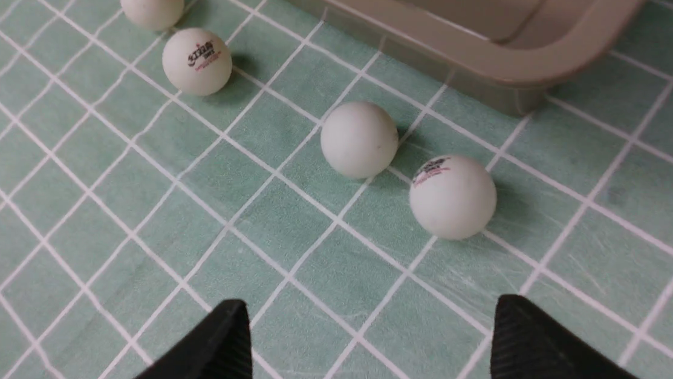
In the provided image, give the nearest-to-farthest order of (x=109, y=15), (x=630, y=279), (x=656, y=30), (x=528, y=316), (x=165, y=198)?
(x=528, y=316), (x=630, y=279), (x=656, y=30), (x=165, y=198), (x=109, y=15)

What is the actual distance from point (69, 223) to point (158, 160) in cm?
6.6

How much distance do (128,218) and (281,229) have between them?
0.323 ft

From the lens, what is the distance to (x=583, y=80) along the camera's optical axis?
284mm

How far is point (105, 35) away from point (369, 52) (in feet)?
0.660

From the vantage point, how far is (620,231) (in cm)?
24.8

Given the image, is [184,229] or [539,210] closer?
[539,210]

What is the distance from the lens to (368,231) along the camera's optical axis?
28.2cm

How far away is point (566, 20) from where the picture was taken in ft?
0.970

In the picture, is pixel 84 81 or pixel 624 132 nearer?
pixel 624 132

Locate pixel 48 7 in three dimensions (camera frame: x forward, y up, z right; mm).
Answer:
(435, 141, -223)

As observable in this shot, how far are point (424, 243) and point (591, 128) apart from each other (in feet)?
0.333

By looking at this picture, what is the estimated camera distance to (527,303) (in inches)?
4.26

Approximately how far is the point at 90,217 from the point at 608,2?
0.971ft

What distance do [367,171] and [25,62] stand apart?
0.295m

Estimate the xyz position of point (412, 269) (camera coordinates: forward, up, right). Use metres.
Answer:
(0.267, -0.039, 0.037)

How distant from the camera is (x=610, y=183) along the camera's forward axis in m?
0.258

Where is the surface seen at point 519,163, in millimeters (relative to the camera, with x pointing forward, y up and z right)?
(275, 13, 92)

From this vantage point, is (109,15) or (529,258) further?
(109,15)

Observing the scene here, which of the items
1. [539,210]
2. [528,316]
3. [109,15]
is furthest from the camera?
[109,15]

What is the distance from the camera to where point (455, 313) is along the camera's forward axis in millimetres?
253

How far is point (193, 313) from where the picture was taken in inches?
11.48

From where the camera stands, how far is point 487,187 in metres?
0.242
